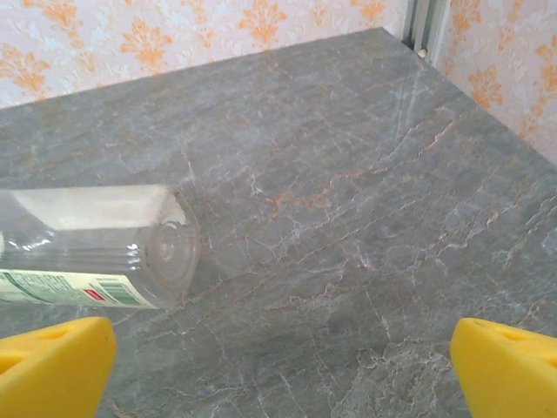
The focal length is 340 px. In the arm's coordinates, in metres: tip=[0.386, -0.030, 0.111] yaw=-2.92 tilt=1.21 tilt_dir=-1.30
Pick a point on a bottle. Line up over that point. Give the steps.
Bottle: at (80, 246)
Going straight down, the gripper lands at: (307, 414)
Error right in the picture ≈ -0.105 m
Error up in the picture ≈ 0.062 m
Picture right, in the arm's axes = (cos(yaw), sin(yaw)) = (cos(-2.92), sin(-2.92)) = (-0.976, -0.220)
Picture up, in the arm's axes = (-sin(yaw), cos(yaw)) = (0.220, -0.976)
Move = error right × picture right + error up × picture up = -0.105 × (-0.976, -0.220) + 0.062 × (0.220, -0.976) = (0.116, -0.037) m
Target = tip + move = (0.386, -0.030) + (0.116, -0.037) = (0.502, -0.067) m
Distance to move = √(0.116² + (-0.037)²) = 0.122 m
Lined up before the move (within 0.02 m)? 0.122 ≥ 0.02, so no
